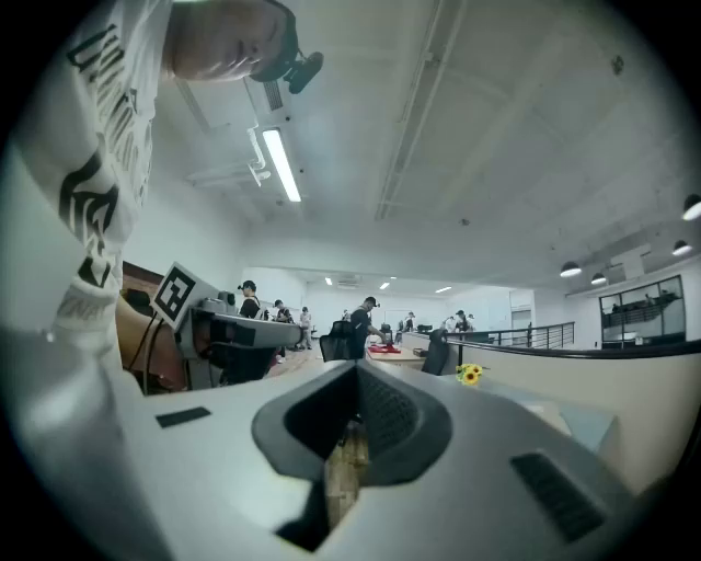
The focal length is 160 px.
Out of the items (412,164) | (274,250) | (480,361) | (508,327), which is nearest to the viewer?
(480,361)

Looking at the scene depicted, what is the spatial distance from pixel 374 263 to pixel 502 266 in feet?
11.013

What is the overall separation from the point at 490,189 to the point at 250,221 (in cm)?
502.2

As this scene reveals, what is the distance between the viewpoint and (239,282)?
3046 mm

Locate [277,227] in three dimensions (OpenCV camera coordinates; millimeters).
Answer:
(-1757, -1058, 3290)

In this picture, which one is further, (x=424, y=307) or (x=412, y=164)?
(x=424, y=307)

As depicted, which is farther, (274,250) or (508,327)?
(508,327)

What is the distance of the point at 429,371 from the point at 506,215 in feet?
13.536

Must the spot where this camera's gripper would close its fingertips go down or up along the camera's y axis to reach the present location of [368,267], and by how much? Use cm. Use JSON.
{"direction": "up", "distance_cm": 21.2}

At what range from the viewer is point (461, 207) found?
3.082 metres

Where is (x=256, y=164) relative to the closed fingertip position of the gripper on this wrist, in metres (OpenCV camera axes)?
(-1.140, -1.308, 1.368)

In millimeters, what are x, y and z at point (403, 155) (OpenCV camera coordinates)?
(653, -1750, 2023)

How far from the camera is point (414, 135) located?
1.689 meters

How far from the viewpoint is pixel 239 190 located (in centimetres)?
230.1

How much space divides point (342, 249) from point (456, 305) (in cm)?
487.3

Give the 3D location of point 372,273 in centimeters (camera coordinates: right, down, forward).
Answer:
(28.8, -5.0, 322.5)

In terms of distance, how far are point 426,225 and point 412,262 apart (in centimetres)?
97.5

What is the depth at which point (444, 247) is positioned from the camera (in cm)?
341.1

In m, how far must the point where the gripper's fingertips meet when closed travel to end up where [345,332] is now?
1.892

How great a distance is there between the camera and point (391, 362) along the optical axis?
1.898m

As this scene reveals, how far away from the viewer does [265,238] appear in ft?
10.577

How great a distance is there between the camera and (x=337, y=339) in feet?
5.999

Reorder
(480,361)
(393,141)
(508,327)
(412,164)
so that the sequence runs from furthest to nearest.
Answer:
(508,327) → (412,164) → (393,141) → (480,361)

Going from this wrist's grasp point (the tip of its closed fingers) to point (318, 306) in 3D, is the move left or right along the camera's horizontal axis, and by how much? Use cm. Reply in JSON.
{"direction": "left", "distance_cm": 134.4}

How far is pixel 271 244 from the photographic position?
3.205 metres

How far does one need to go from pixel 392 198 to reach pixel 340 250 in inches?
55.71

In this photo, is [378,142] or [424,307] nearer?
[378,142]
